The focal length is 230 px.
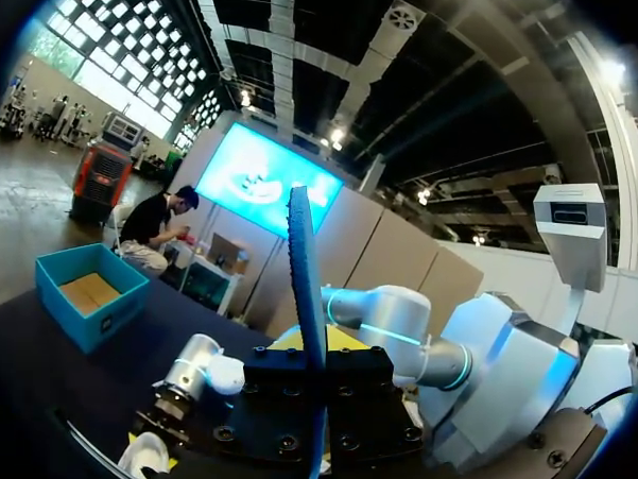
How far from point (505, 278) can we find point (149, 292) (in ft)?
10.33

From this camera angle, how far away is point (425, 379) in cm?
35.5

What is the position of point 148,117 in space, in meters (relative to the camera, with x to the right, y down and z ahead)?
(-5.756, -4.112, 5.055)

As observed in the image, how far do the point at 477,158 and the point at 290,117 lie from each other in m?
6.19

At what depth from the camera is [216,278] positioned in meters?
1.83

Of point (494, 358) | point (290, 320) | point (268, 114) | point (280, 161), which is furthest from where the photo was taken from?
point (268, 114)

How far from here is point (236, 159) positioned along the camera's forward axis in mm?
1589

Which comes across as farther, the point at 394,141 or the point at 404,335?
the point at 394,141

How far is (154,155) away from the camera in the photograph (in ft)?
19.57

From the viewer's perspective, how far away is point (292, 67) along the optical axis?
4.61m

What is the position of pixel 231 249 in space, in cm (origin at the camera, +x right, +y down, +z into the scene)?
(-68.5, 7.5, 167.5)

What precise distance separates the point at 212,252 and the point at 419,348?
5.844 ft

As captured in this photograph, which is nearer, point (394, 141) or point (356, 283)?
point (356, 283)

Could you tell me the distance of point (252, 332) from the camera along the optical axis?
3.307 feet

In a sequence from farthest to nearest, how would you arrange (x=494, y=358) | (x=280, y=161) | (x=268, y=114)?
(x=268, y=114), (x=280, y=161), (x=494, y=358)

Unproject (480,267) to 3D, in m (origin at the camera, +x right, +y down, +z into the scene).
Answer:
(2.166, 0.370, 2.436)

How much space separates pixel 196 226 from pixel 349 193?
5.248 ft

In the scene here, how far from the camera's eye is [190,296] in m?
1.73

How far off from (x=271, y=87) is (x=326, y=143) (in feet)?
9.49

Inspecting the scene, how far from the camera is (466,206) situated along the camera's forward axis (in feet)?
21.08

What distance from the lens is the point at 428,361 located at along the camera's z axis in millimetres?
349

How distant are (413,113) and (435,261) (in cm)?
400.9

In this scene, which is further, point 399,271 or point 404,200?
point 404,200
